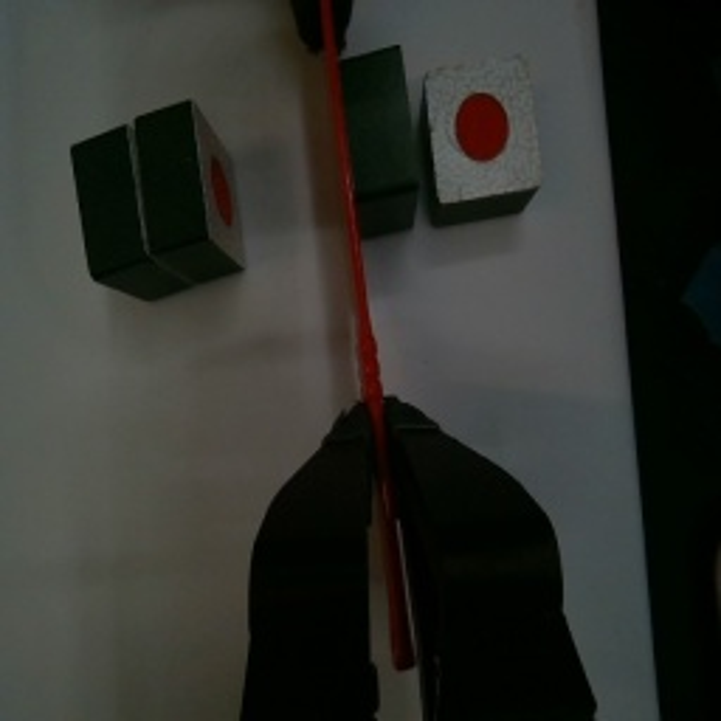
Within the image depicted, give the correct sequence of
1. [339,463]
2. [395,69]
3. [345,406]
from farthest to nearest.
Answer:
[345,406], [395,69], [339,463]

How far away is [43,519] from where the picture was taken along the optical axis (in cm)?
18.0

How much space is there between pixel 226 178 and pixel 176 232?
3.8 centimetres

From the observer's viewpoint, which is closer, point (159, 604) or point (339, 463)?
point (339, 463)

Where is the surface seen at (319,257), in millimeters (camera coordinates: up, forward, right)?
(31, 179, -18)

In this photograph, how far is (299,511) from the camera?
8.1cm

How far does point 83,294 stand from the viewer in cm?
18.4

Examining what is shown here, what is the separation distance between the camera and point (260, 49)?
185mm

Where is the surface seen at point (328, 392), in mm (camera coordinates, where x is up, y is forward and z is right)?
(-9, 176, -14)

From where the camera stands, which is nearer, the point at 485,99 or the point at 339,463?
the point at 339,463

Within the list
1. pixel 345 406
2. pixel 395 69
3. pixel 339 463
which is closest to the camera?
pixel 339 463

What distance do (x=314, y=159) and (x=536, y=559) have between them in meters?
0.147

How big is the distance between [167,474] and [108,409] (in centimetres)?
3.3

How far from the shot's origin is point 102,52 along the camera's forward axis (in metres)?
0.189

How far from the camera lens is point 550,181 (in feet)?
0.572

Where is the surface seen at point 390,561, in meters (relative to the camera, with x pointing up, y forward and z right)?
(-0.039, 0.114, 0.007)

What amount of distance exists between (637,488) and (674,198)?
8.6 centimetres

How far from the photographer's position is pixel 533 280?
0.173 metres

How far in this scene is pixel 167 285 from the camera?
0.166 metres

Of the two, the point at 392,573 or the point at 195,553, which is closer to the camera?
the point at 392,573

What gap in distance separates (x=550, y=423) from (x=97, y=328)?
18.7 cm

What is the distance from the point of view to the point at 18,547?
0.591 feet

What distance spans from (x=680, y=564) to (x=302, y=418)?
149 mm
